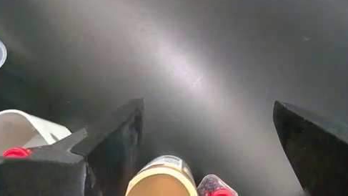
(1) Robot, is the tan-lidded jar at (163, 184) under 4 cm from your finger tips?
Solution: no
